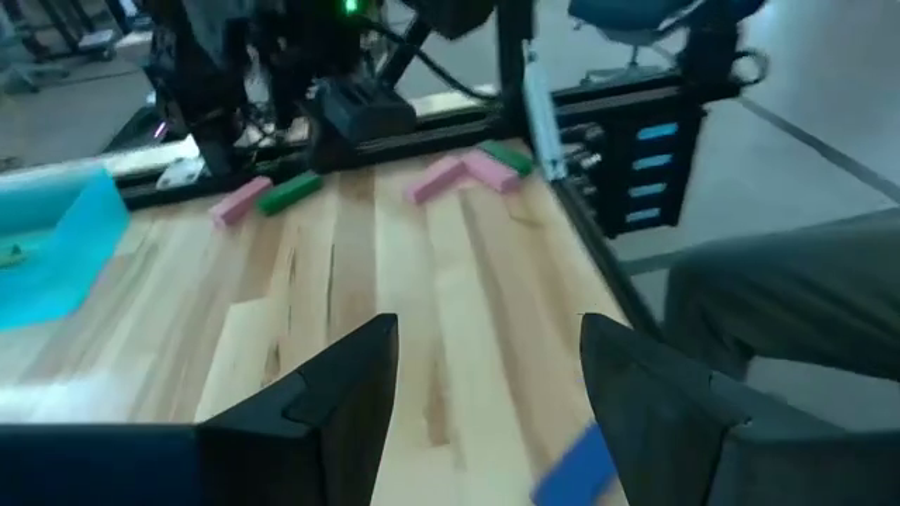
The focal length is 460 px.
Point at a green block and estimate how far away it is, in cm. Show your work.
Location: (304, 184)
Edges: (259, 209), (317, 176)
Span in pixels = √((317 - 259)² + (209 - 176)²) = 67 px
True span ≈ 7.4 cm
Distance from the camera = focal length · true span / span in pixels = 460 · 7.4 / 67 = 50.8 cm
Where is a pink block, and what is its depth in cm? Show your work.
Location: (235, 204)
Edges: (215, 222), (269, 180)
Span in pixels = √((269 - 215)² + (222 - 180)²) = 68 px
True span ≈ 7.8 cm
Distance from the camera = focal length · true span / span in pixels = 460 · 7.8 / 68 = 52.8 cm
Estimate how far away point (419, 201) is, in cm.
47.9
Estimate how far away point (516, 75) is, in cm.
50.7
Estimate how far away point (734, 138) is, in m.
2.114
